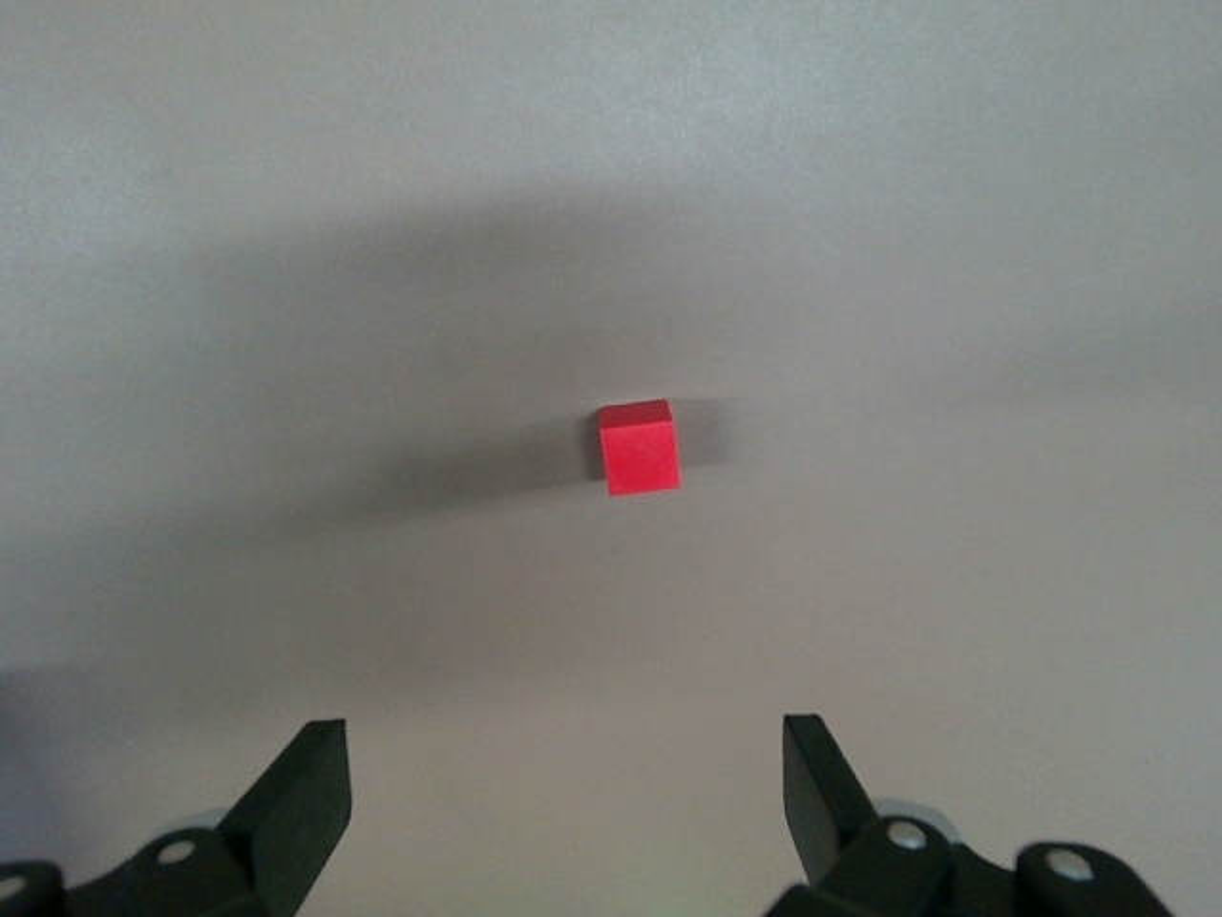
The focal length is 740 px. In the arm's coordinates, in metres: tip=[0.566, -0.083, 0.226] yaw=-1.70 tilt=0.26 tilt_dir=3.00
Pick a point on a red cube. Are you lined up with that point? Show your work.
Red cube: pixel (636, 444)
Where the gripper would land: (591, 413)
Error right in the picture ≈ 0.023 m
Error up in the picture ≈ -0.005 m
Picture right, in the arm's axes = (cos(yaw), sin(yaw)) = (cos(-1.70), sin(-1.70)) = (-0.129, -0.992)
Picture up, in the arm's axes = (-sin(yaw), cos(yaw)) = (0.992, -0.129)
Move = error right · picture right + error up · picture up = 0.023 · (-0.129, -0.992) + (-0.005) · (0.992, -0.129) = (-0.008, -0.022) m
New position = tip + move = (0.566, -0.083) + (-0.008, -0.022) = (0.558, -0.105) m
Length of the move = √((-0.008)² + (-0.022)²) = 0.023 m
Lined up (within 0.02 m)? 0.023 ≥ 0.02, so no
